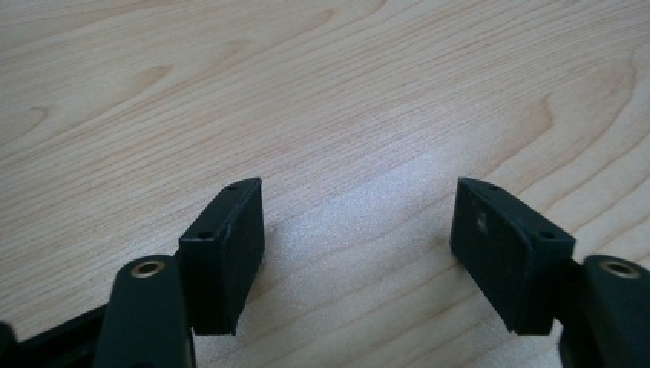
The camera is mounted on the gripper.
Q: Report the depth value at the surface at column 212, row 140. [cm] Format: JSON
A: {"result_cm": 12.7}
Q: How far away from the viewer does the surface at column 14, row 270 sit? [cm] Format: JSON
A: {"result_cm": 10.2}
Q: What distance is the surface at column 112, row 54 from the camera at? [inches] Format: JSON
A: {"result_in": 6.0}
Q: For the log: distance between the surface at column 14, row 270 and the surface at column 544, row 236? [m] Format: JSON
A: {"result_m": 0.145}
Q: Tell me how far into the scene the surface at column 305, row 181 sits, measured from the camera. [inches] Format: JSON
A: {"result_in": 4.7}
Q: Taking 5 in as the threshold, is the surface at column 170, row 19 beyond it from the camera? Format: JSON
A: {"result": true}
